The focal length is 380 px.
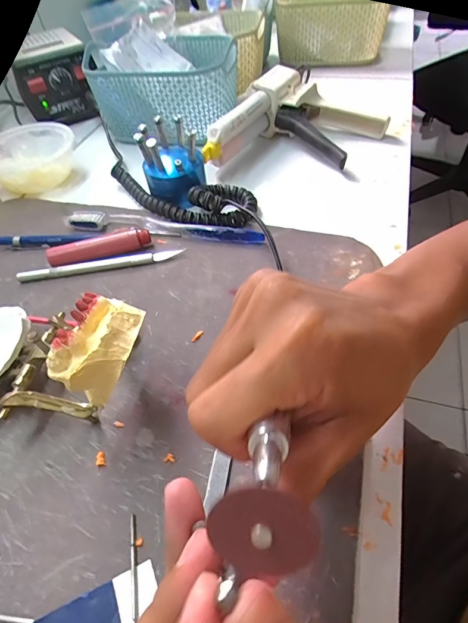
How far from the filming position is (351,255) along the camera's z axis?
1.025ft

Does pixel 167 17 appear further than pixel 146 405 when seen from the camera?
Yes

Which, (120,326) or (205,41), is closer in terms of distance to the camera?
(120,326)

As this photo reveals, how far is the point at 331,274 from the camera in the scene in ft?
0.99

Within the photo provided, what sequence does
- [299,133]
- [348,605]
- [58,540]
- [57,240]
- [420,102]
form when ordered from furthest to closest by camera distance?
1. [420,102]
2. [299,133]
3. [57,240]
4. [58,540]
5. [348,605]

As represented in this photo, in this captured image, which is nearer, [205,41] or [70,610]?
[70,610]

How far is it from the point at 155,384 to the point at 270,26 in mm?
607

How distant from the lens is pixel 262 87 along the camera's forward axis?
41.8 centimetres

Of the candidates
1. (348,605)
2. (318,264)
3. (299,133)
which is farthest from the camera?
(299,133)

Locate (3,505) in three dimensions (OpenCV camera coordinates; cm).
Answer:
(-12.6, 10.7, 21.0)

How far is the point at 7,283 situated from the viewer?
0.33m

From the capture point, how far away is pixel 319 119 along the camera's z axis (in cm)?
44.6

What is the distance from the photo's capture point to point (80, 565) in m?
0.19

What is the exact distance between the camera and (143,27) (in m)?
0.45

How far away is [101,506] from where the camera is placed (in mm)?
205

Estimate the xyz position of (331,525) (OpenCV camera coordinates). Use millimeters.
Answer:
(49, 107, 191)

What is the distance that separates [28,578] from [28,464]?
58 mm

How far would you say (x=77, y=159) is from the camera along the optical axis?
1.502 feet

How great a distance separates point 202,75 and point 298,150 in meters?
0.13

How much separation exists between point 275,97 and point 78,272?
0.935ft

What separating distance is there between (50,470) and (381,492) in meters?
0.18

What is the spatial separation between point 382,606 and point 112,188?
41.7 cm

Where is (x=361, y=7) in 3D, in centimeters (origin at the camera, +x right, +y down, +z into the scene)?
(17.2, -41.1, 51.5)
